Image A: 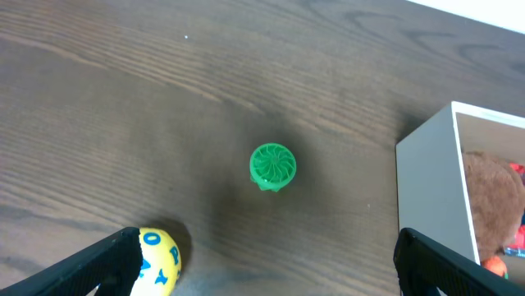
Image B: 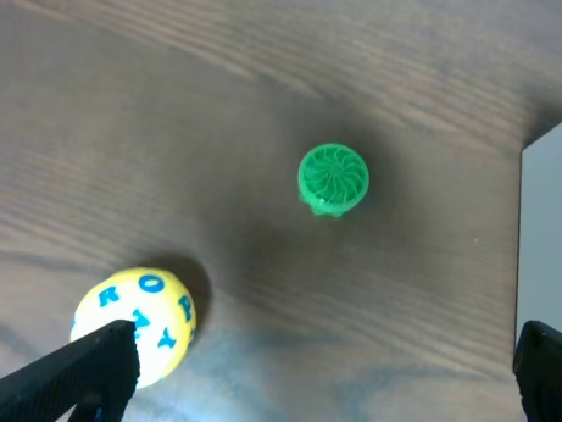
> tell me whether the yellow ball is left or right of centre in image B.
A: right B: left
B
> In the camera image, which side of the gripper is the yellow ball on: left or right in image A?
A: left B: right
A
